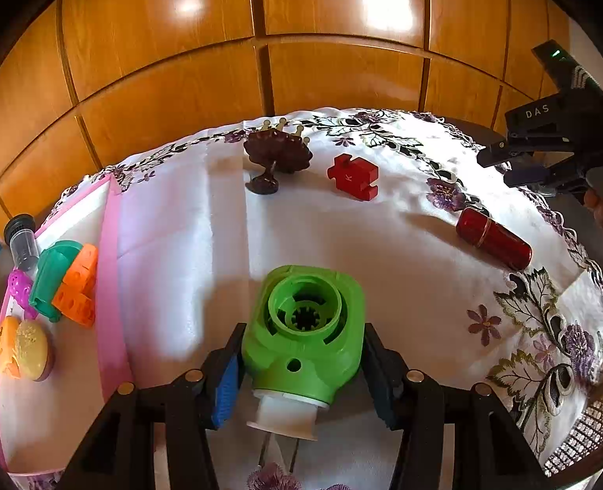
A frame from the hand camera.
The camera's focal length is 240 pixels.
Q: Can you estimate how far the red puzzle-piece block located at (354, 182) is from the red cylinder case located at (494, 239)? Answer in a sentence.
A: A string stretched from the red cylinder case located at (494, 239) to the red puzzle-piece block located at (354, 182) would measure 12.7 cm.
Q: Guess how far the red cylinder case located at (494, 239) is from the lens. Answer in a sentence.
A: From the lens, the red cylinder case located at (494, 239) is about 14.3 cm away.
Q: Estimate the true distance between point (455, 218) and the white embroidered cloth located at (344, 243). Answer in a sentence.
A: The distance of point (455, 218) from the white embroidered cloth located at (344, 243) is about 11.3 cm.
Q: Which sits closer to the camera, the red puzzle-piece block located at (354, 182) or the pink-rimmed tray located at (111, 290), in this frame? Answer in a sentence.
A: Of the pink-rimmed tray located at (111, 290) and the red puzzle-piece block located at (354, 182), the one nearer the lens is the pink-rimmed tray.
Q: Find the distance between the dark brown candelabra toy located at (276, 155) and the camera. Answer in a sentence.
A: In this image, the depth of the dark brown candelabra toy located at (276, 155) is roughly 20.5 cm.
